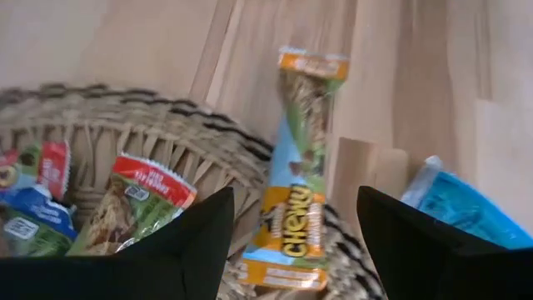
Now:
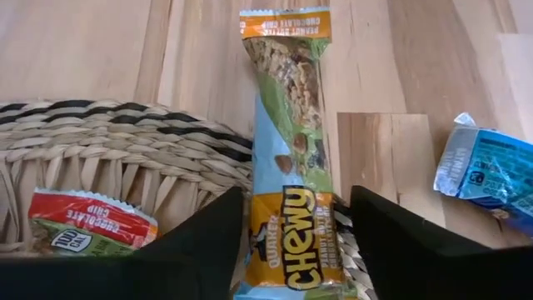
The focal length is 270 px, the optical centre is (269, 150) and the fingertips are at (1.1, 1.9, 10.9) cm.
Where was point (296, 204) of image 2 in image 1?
[298, 198]
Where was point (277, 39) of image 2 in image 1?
[305, 75]
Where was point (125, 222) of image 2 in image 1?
[173, 187]
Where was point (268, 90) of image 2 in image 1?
[292, 113]
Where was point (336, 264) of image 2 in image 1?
[319, 244]
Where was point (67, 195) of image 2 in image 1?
[139, 161]
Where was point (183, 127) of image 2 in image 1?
[223, 125]
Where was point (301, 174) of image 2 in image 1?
[305, 178]
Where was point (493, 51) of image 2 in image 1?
[469, 112]
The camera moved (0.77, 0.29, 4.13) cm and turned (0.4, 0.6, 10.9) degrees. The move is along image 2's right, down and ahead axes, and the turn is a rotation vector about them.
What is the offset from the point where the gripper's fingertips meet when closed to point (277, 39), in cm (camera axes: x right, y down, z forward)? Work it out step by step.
Same point in image 1: (305, 75)
Lens distortion: small
Corrected for the turn = (305, 75) rotated by (-0.4, -0.6, -10.9) degrees = (287, 72)
Parallax in y = 72 - 39 = 33 px
Pixels from centre = 72 - 150 = -78 px
Depth = (focal length * move down - pixels from centre * move ahead) / parallax = (270 * 0.29 - (-78) * 4.13) / 33 = (78.3 - (-322.14)) / 33 = 400.44 / 33 = 12.1 cm
Right of the camera = (x - centre x) * depth / focal length = (277 - 269) * 12.1 / 270 = 0.4 cm
Down from the camera = (y - centre y) * depth / focal length = (39 - 150) * 12.1 / 270 = -5.0 cm
Offset = (right, down, depth) - fingertips = (0.4, -5.0, 12.1) - (1.1, 1.9, 10.9) = (-0.7, -6.9, 1.2) cm
Between the fingers? no
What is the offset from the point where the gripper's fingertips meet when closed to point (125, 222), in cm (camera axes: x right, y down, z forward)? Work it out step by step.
Same point in image 1: (173, 187)
Lens distortion: small
Corrected for the turn = (173, 187) rotated by (-0.4, -0.6, -10.9) degrees = (179, 207)
Parallax in x = 179 - 125 = 54 px
Pixels from centre = 179 - 269 = -90 px
Depth = (focal length * move right - pixels from centre * move ahead) / parallax = (270 * 0.77 - (-90) * 4.13) / 54 = (207.9 - (-371.7)) / 54 = 579.6 / 54 = 10.7 cm
Right of the camera = (x - centre x) * depth / focal length = (125 - 269) * 10.7 / 270 = -5.7 cm
Down from the camera = (y - centre y) * depth / focal length = (222 - 150) * 10.7 / 270 = 2.9 cm
Offset = (right, down, depth) - fingertips = (-5.7, 2.9, 10.7) - (1.1, 1.9, 10.9) = (-6.8, 1.0, -0.2) cm
Between the fingers? no
